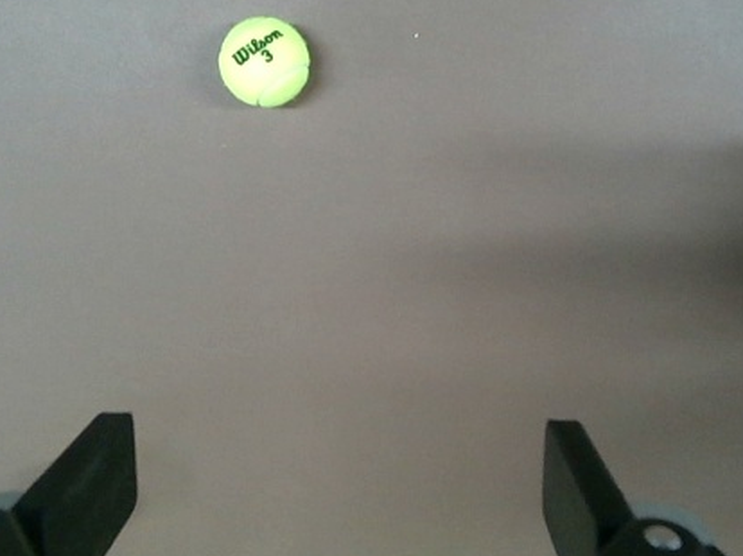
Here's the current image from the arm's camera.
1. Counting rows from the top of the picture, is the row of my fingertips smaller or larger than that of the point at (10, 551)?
smaller
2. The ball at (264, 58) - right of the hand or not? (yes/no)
no
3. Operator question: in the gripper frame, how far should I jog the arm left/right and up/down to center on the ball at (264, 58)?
left: 7.8 centimetres and up: 13.3 centimetres
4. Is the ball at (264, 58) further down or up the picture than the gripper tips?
up
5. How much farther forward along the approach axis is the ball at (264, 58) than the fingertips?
36.1 centimetres
